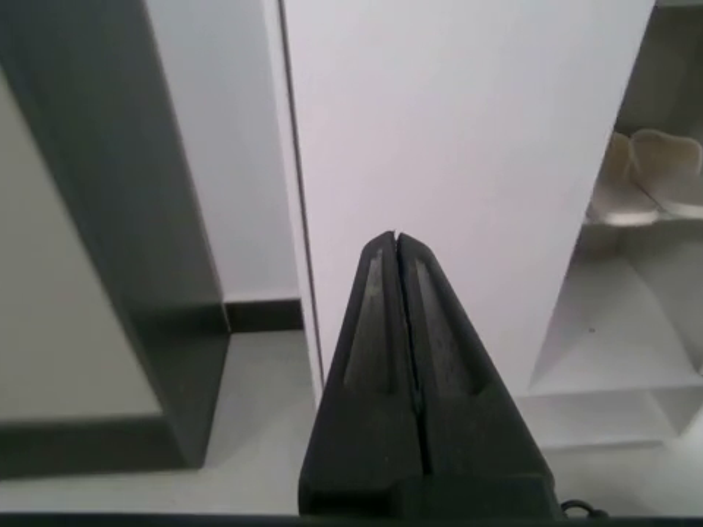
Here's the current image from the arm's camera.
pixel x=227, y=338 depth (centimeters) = 90.9
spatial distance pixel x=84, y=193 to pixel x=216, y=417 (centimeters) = 47.9
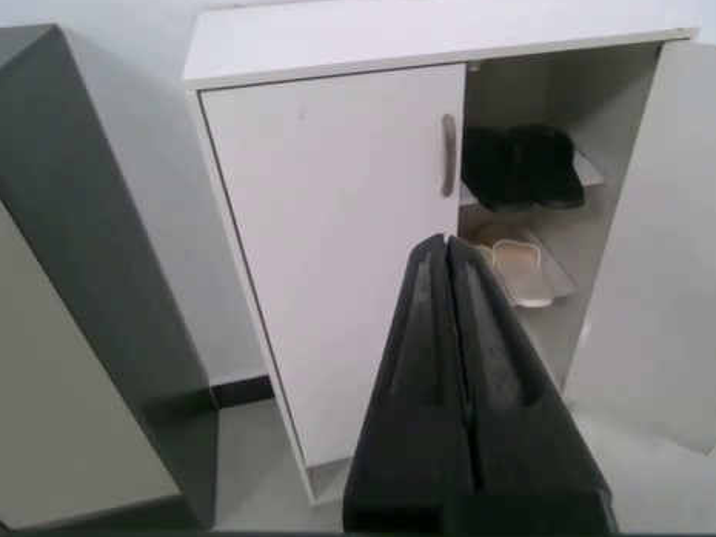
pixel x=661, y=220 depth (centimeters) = 68.1
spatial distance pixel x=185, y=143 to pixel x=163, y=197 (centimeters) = 10.9
